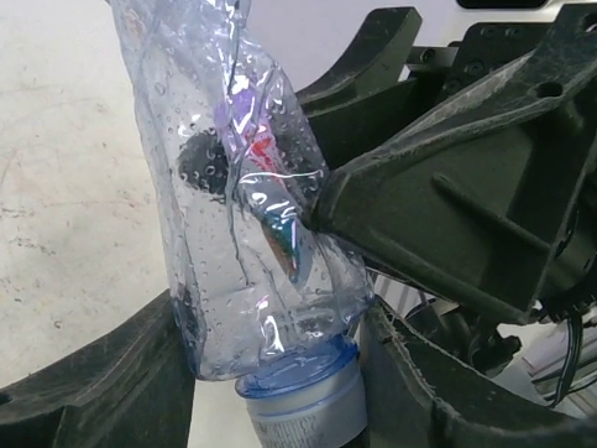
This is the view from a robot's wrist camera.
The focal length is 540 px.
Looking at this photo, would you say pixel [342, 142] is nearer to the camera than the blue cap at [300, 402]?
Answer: No
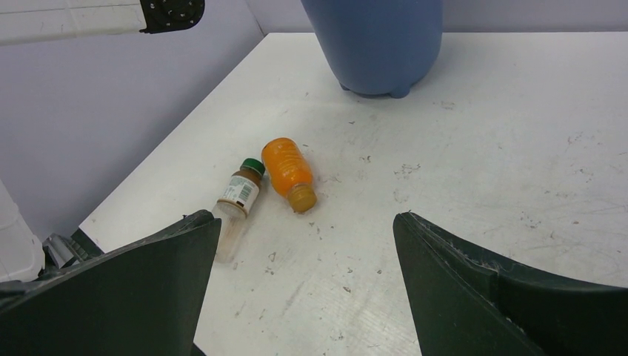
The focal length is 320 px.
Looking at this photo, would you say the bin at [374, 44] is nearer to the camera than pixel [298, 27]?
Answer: Yes
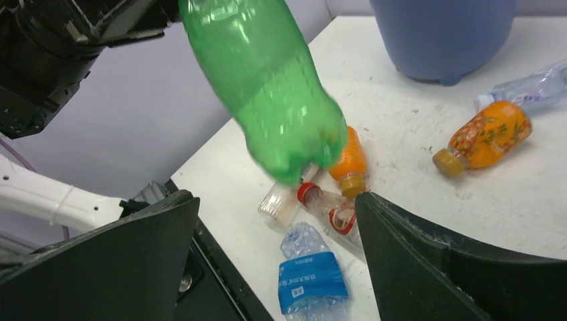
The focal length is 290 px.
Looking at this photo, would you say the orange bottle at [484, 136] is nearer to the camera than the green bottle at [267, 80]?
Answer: No
